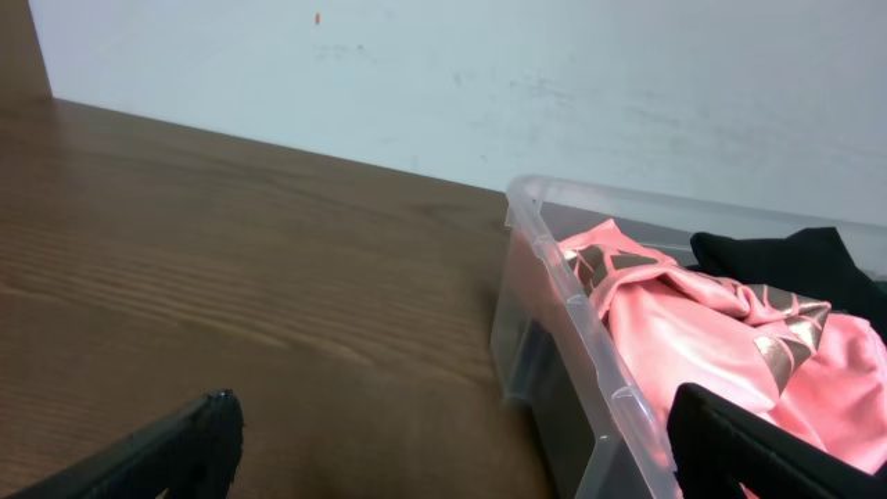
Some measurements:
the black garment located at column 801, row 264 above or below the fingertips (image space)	Above
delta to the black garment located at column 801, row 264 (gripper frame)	Right: 22.4 cm; down: 5.9 cm; forward: 17.9 cm
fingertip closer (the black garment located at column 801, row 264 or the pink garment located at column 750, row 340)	The pink garment
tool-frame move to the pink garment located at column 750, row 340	Right: 11.4 cm; down: 3.2 cm; forward: 6.5 cm
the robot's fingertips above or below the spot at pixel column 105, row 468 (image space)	Above
